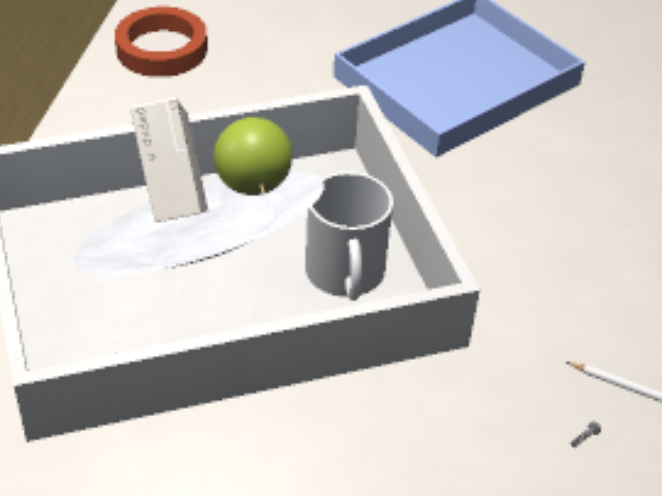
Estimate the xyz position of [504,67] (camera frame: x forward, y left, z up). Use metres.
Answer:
(1.400, -0.197, 0.206)

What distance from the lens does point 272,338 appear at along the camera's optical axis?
1004 mm

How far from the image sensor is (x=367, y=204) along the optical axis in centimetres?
114.2

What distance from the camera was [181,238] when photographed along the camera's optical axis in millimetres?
1102

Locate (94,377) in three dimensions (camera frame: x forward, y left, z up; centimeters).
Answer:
(96.9, 19.2, -10.5)

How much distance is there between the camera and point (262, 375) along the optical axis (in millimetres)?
1034

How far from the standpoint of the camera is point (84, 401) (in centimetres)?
98.6

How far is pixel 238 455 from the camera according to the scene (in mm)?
1000

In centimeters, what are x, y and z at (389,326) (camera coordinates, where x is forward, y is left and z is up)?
(104.2, -5.0, -6.7)

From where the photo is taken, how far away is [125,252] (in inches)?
43.33

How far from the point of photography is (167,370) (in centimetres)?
99.1

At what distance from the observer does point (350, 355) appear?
1.053m
